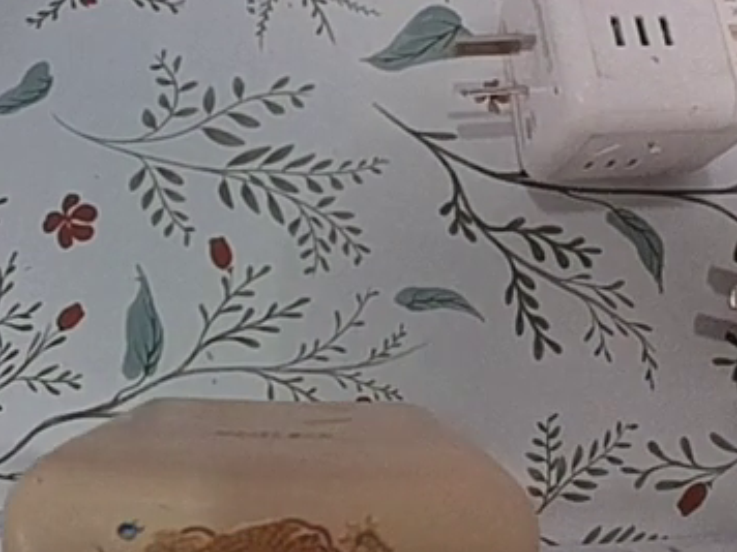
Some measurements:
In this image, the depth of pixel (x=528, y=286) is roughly 19.9 cm.
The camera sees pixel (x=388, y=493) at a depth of 6.6 cm.
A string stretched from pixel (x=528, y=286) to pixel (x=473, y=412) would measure 3.9 cm.
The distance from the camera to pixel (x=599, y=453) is 19.2 cm.
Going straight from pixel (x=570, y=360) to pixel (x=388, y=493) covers 14.1 cm.
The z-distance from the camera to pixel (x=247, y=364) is 19.4 cm.
